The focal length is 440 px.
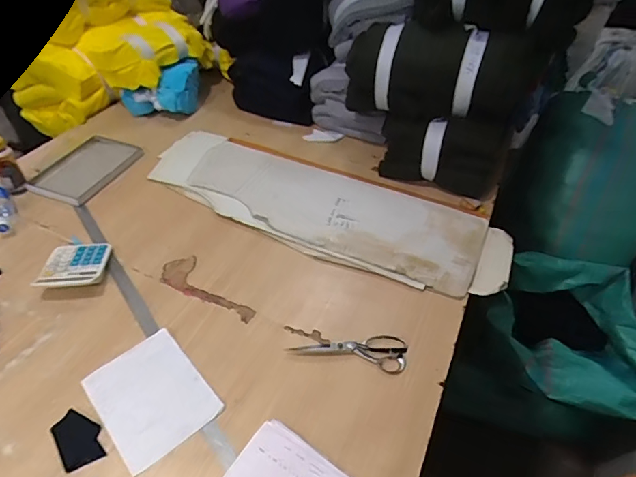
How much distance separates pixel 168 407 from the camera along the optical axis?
2.392 ft

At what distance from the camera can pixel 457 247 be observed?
1.000 meters

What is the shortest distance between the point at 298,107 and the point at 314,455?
3.530 ft

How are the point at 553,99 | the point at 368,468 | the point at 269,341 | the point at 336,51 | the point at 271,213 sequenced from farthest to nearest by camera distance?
the point at 336,51 → the point at 553,99 → the point at 271,213 → the point at 269,341 → the point at 368,468

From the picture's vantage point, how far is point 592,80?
1.157 meters

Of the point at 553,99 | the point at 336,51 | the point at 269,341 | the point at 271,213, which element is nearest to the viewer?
the point at 269,341

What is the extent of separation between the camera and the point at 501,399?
130.2 centimetres

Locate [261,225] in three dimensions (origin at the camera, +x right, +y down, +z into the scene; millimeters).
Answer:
(-134, -32, 1051)

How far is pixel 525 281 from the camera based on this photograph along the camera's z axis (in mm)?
1202

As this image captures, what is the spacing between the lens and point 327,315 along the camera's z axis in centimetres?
88.7

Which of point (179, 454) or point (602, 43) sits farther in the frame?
point (602, 43)

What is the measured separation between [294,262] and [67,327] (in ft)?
1.508

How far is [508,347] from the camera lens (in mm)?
1188

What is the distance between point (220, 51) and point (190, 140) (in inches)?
16.34

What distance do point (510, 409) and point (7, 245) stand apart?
1390 mm

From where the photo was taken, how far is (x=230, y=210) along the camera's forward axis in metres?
1.097

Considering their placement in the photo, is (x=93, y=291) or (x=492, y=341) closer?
(x=93, y=291)

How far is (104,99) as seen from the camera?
135.3 cm

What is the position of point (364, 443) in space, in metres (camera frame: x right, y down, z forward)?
(0.074, 0.324, 0.697)

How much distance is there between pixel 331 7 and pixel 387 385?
1.121 metres

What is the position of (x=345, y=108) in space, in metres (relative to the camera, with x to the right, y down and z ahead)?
(0.080, -0.377, 1.279)

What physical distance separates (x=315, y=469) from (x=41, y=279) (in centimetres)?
63.0

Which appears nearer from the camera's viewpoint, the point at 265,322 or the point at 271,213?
the point at 265,322
